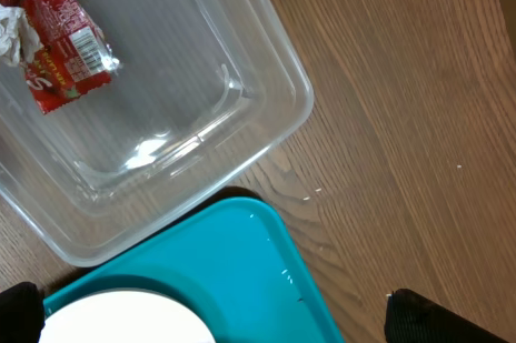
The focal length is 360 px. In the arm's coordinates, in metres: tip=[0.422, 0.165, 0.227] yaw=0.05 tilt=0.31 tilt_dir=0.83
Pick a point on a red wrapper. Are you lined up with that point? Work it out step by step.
Red wrapper: at (72, 64)
Spot straight below the gripper: (156, 151)
Gap right in the image ≈ -0.060 m
Gap up in the image ≈ 0.070 m
Image right, in the arm's axes = (cos(yaw), sin(yaw)) = (cos(0.05), sin(0.05)) = (0.999, 0.050)
Image up, in the arm's axes = (-sin(yaw), cos(yaw)) = (-0.050, 0.999)
Move = gap right × image right + gap up × image up = -0.060 × (0.999, 0.050) + 0.070 × (-0.050, 0.999) = (-0.063, 0.067) m
New position = tip + move = (0.422, 0.165) + (-0.063, 0.067) = (0.359, 0.232) m
Length of the move = √((-0.063)² + 0.067²) = 0.092 m
Lined up (within 0.02 m)? 0.092 ≥ 0.02, so no
